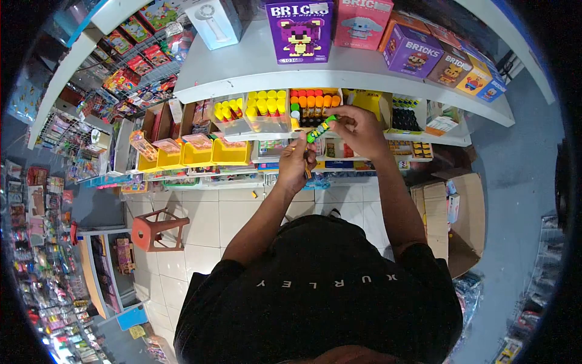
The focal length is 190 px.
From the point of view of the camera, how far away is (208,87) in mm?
271

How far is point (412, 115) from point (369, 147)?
33.6 centimetres

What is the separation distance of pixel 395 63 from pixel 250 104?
33.1 centimetres

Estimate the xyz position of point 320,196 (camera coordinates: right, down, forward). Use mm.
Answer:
(277, 92, 1460)

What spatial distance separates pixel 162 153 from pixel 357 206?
143.5cm

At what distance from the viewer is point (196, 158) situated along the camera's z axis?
0.82m

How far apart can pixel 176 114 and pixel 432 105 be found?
3.731ft

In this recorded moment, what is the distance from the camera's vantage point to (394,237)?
355mm

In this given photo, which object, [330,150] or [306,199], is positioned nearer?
[330,150]

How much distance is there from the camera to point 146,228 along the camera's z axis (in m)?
1.12

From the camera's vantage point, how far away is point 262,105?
41.6 centimetres

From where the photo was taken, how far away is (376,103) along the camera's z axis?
47.7cm

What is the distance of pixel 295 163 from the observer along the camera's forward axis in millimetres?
392

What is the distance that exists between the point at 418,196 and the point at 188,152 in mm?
1201

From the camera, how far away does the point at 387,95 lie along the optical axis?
1.361 feet

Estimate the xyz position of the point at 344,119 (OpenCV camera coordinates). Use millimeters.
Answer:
(123, -135, 356)

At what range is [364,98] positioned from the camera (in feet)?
1.59

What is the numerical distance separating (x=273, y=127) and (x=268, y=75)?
23.1 centimetres

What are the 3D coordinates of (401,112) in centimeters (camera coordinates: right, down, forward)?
(36.3, -22.6, 47.0)
